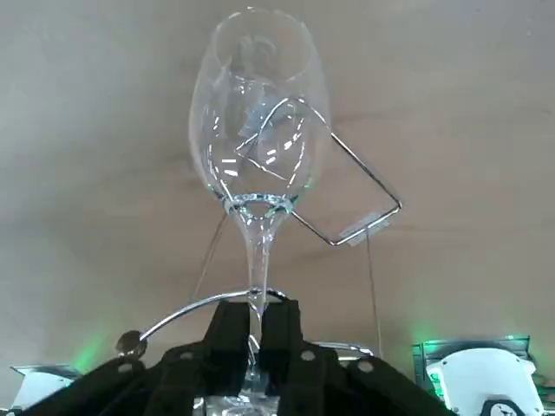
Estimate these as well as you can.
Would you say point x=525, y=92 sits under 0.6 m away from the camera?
Yep.

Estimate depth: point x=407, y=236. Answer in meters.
0.461 m.

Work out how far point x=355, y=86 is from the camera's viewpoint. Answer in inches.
Roughly 13.4 in.

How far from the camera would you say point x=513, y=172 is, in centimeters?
Close to 38.2 cm.

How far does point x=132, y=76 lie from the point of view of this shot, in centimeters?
It's 35.6 cm away.

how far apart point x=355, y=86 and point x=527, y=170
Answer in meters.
It comes to 0.224 m.

